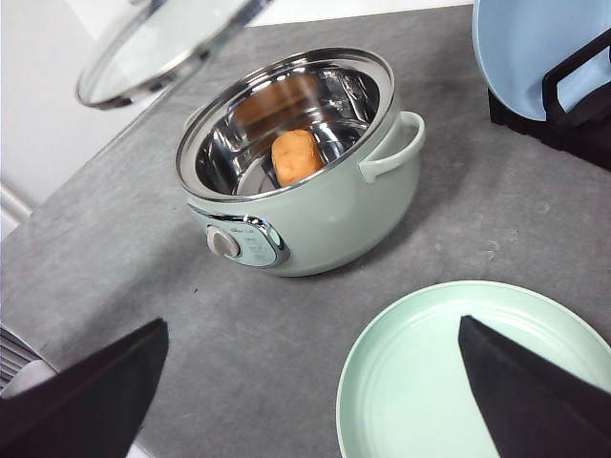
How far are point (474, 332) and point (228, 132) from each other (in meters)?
0.452

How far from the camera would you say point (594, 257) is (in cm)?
36.7

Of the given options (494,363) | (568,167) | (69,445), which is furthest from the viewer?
(568,167)

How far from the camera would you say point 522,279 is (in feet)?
1.237

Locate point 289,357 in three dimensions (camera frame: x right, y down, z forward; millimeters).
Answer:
(-23, 122, 407)

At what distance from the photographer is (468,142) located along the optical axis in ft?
1.678

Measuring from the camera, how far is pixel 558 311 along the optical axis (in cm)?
32.3

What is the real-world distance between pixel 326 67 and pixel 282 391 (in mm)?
347

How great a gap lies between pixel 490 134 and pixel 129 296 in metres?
0.482

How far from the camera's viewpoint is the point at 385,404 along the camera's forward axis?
1.113 feet

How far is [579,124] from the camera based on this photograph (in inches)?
17.47

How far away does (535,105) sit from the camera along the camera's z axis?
1.495 feet

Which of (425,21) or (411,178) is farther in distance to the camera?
(425,21)

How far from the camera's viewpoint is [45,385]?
8.5 cm

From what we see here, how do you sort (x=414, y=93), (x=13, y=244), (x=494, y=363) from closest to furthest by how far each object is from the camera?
(x=494, y=363) < (x=414, y=93) < (x=13, y=244)

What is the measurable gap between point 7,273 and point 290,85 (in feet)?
1.798

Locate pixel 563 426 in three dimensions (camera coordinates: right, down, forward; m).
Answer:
(0.046, 0.037, 0.080)

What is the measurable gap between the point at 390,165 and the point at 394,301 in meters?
0.131

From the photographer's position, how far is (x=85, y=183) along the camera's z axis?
2.612 feet

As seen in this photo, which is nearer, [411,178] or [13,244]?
[411,178]

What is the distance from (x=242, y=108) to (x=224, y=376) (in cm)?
30.6

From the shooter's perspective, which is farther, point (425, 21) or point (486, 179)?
point (425, 21)

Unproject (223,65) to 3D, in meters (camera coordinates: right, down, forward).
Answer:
(-0.194, -0.350, 0.933)
